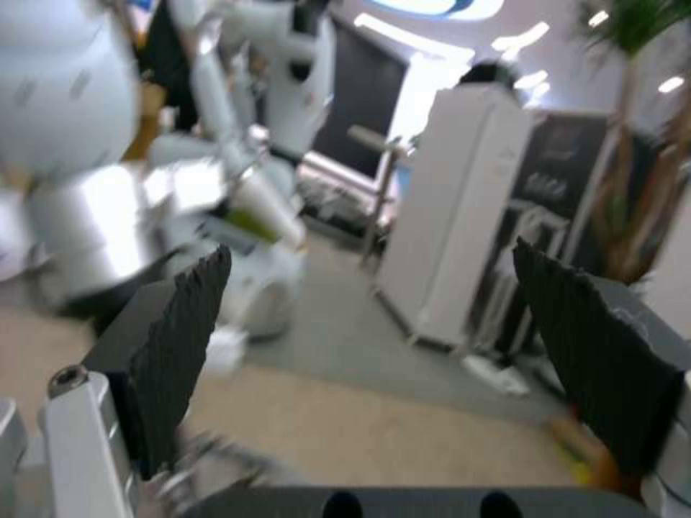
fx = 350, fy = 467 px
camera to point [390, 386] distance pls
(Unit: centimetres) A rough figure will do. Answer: Close to 136 cm.
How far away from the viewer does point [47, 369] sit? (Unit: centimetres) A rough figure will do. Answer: Close to 78 cm.
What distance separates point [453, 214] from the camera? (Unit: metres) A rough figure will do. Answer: Estimated at 1.70 m.
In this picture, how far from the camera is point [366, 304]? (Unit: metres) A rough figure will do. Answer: The camera is 2.06 m from point [366, 304].
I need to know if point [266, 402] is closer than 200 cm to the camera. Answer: Yes
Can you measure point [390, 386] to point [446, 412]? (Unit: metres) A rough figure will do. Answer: Around 0.23 m.
